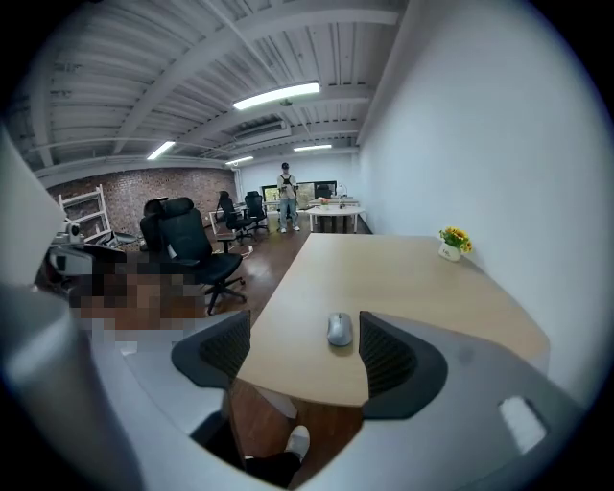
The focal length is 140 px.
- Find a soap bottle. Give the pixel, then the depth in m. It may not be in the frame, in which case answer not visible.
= not visible
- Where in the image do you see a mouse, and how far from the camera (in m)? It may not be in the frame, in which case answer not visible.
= 339,330, 0.32m
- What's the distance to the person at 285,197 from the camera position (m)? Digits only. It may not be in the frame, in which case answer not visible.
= 3.59
